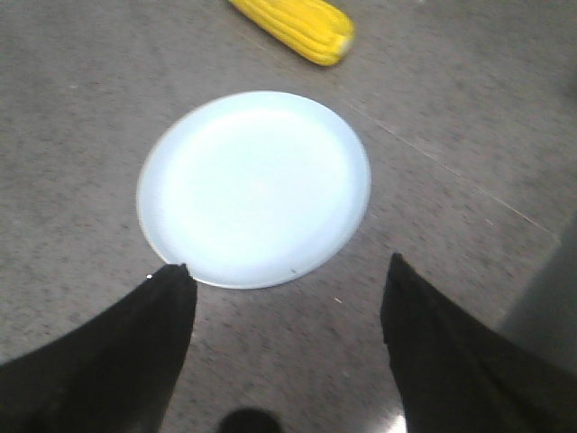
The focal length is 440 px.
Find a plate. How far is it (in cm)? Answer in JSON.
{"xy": [253, 189], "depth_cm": 36.8}
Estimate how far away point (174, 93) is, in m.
0.427
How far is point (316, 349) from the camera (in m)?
0.308
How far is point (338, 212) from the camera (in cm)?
35.1
